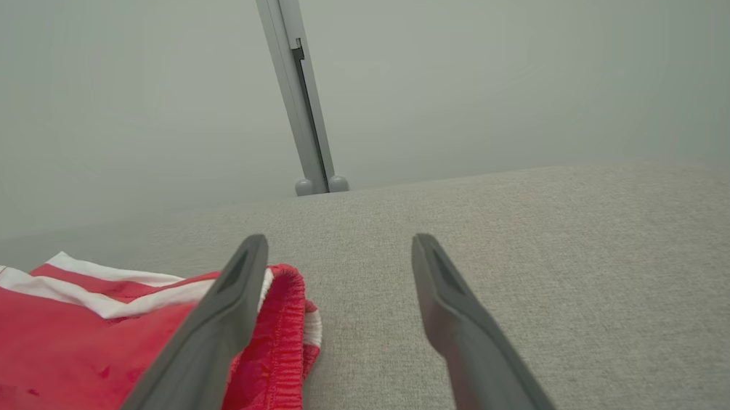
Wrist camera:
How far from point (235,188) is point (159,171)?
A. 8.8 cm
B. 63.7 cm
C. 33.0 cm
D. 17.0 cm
D
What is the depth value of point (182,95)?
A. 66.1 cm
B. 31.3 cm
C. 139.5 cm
A
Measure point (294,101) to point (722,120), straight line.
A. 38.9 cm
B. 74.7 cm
B
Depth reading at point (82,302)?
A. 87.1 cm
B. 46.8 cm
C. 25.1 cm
C
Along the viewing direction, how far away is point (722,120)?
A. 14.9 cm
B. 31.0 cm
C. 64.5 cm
C
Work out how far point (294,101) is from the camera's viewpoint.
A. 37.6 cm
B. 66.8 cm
B
